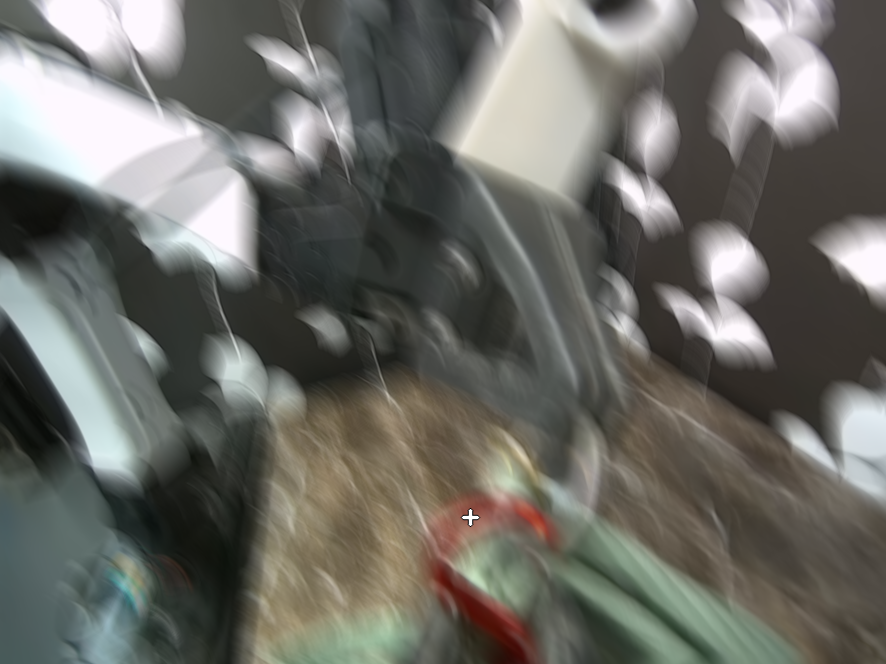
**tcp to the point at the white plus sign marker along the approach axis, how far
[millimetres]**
10 mm or so.

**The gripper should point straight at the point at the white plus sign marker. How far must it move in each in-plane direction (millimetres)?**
That's 6 mm left and 15 mm up.

